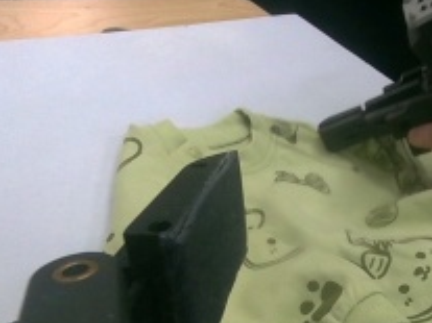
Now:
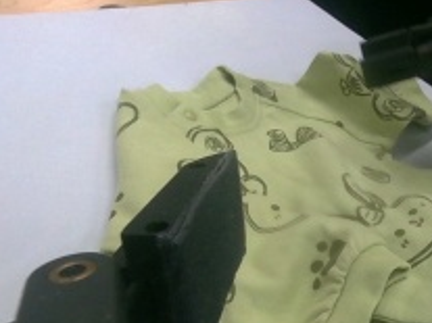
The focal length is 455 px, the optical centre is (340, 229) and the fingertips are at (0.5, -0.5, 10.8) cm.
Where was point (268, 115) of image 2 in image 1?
[281, 157]
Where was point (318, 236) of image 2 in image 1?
[311, 274]
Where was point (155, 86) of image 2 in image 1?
[165, 122]
